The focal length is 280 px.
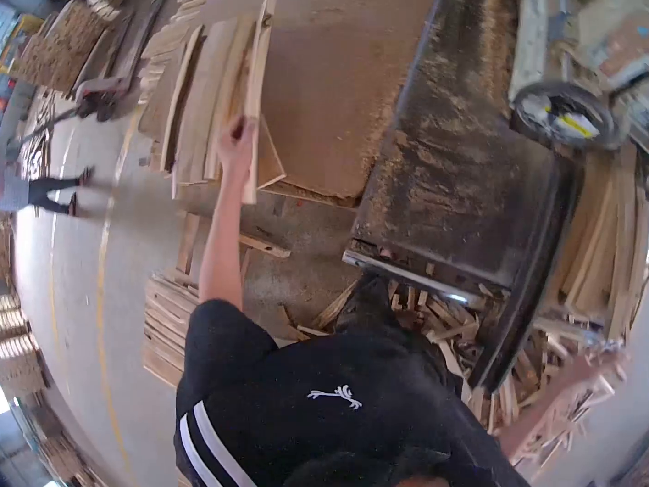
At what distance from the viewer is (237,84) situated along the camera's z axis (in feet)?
1.913

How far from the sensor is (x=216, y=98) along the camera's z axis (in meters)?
0.569

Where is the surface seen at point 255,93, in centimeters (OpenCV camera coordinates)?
(-14.4, -29.0, 48.9)

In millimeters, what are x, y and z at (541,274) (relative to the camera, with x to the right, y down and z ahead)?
(475, 76, 485)

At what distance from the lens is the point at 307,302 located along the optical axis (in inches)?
60.36

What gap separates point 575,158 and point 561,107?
0.208 meters

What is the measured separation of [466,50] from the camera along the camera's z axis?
1.683 feet

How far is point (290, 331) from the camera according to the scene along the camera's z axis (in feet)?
4.639

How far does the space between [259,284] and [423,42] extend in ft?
4.586

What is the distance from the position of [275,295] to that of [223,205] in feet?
3.714

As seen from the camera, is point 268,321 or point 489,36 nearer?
point 489,36

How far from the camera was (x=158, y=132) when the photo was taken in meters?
0.701

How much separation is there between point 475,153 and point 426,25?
0.378 m

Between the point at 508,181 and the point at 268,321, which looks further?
the point at 268,321

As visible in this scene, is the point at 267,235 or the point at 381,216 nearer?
the point at 381,216

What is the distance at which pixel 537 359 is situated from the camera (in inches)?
31.28

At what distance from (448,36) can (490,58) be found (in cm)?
12.4

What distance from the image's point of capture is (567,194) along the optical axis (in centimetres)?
45.7

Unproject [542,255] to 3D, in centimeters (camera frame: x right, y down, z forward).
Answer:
(47.6, 3.3, 48.5)

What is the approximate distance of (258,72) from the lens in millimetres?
474

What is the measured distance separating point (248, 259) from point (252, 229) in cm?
22.4
